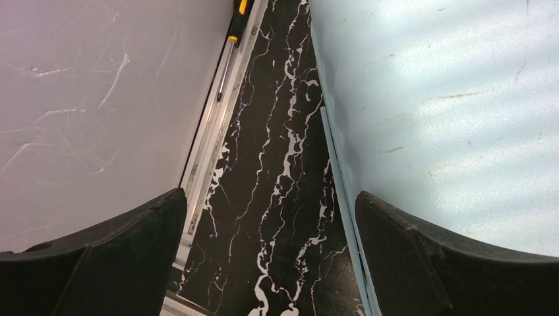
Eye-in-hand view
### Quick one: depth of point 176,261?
Around 42.4 cm

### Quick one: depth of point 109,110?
Around 28.5 cm

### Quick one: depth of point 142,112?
Around 33.0 cm

